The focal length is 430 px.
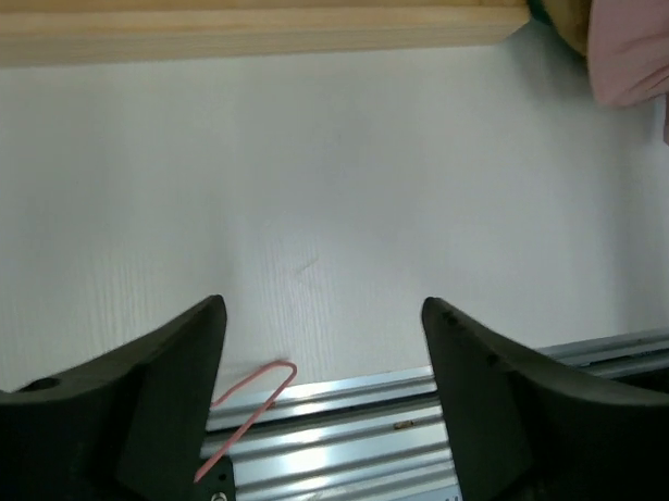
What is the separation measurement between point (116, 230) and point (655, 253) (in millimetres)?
602

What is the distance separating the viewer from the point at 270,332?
1.283ft

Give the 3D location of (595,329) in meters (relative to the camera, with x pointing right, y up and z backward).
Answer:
(0.306, -0.093, -0.493)

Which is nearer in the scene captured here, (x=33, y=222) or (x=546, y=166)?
(x=33, y=222)

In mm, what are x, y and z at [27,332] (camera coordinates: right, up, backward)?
(-249, -66, -339)

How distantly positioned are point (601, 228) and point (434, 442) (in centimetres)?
31.3

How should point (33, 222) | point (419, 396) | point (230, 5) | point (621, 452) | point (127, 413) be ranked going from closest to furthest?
point (621, 452)
point (127, 413)
point (33, 222)
point (230, 5)
point (419, 396)

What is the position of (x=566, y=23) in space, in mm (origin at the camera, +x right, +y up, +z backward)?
(213, 209, -387)

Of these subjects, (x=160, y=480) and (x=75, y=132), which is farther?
(x=75, y=132)

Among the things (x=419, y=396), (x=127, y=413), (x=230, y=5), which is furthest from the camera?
(x=419, y=396)

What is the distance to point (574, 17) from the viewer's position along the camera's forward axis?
0.381 meters

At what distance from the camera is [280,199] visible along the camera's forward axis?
0.393 metres

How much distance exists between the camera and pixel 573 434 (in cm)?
6.1

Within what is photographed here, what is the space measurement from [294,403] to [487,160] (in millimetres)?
319

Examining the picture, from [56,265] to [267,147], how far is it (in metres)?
0.204

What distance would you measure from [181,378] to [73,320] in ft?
0.995

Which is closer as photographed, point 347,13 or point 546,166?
point 347,13

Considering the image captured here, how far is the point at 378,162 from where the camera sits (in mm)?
419

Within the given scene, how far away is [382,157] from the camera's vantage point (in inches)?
16.55

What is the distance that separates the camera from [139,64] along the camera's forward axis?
361 mm

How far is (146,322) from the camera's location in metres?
0.363

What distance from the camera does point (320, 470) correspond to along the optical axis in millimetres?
404

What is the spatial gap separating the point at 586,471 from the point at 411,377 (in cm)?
38.5
